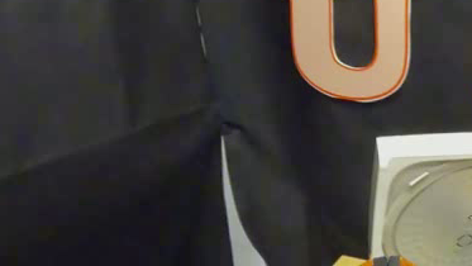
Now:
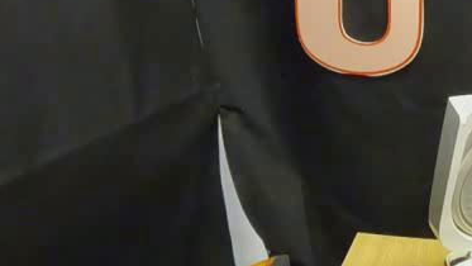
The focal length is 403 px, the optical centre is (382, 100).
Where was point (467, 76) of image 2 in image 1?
[456, 106]
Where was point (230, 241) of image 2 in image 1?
[231, 251]
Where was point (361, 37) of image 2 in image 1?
[350, 62]
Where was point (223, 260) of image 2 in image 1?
out of view
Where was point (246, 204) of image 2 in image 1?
[243, 218]
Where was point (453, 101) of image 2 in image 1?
[381, 144]
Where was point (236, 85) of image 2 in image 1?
[239, 103]
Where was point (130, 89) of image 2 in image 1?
[124, 106]
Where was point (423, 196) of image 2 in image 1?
hidden
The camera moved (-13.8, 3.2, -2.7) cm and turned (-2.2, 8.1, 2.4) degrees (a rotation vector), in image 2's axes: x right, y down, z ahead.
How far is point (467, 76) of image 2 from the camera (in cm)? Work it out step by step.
Match in image 1: (456, 106)
Lens distortion: small
Without the rotation = (456, 106) rotated by (2.2, -8.1, -2.4) degrees = (398, 89)
Shift in x = 398 - 467 = -69 px
Pixels from centre = 398 - 382 = 16 px
Depth = (focal length * move right - pixels from centre * move ahead) / shift = (403 * (-13.8) - 16 * (-2.7)) / (-69) = (-5561.4 - (-43.2)) / (-69) = -5518.2 / (-69) = 80.0 cm
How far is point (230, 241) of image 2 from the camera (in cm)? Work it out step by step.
Match in image 1: (231, 251)
Lens distortion: too large to triangulate
Estimated depth: about 103.8 cm
